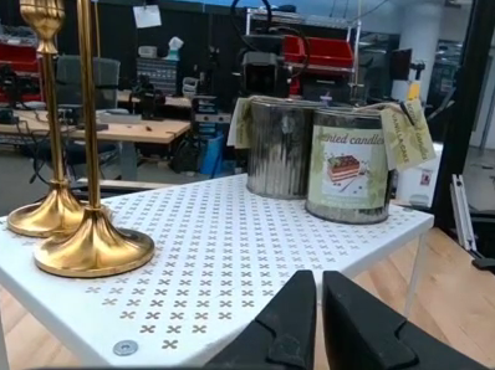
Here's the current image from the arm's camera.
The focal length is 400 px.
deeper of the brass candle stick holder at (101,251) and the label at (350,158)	label
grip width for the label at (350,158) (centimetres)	6.2
